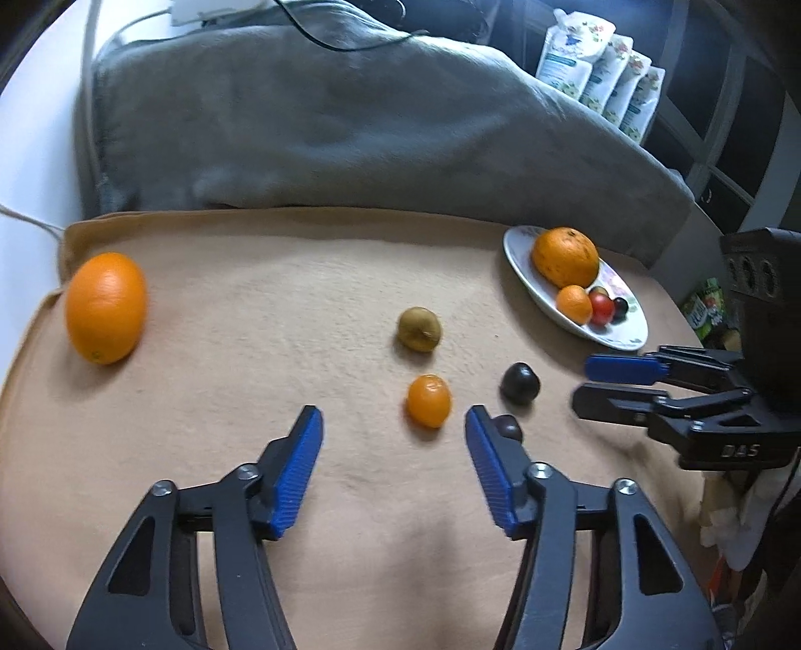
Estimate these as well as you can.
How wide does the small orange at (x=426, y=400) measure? Around 2.4 centimetres
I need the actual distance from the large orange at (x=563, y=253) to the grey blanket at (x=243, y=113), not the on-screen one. Around 30.4 centimetres
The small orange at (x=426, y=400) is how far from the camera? Around 15.7 centimetres
